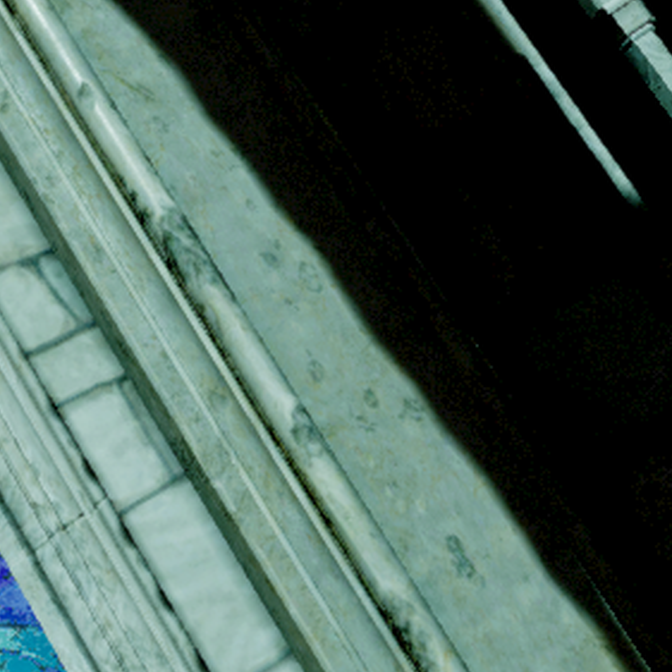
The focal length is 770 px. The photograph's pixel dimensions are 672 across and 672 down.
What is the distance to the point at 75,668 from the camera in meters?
2.28

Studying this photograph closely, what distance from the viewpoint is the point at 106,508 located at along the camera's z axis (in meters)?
2.05

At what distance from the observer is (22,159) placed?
2.14 metres

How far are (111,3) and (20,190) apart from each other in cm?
60

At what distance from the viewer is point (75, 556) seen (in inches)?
87.9

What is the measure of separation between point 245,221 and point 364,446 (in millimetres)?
677

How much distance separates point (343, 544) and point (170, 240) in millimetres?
889

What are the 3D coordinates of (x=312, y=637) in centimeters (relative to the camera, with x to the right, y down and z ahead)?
(-7, 78, 192)

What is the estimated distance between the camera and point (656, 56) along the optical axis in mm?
3551

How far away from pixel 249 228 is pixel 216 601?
1.06 metres

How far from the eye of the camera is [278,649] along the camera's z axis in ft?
6.97

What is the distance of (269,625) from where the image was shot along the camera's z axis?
2141mm

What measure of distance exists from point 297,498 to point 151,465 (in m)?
0.53

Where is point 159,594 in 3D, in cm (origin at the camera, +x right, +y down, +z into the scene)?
(-49, 72, 201)

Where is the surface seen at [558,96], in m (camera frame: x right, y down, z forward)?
(0.73, -0.79, 2.74)

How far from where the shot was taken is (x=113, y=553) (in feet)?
6.89

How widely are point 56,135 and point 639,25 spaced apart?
260cm

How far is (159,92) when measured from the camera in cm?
213
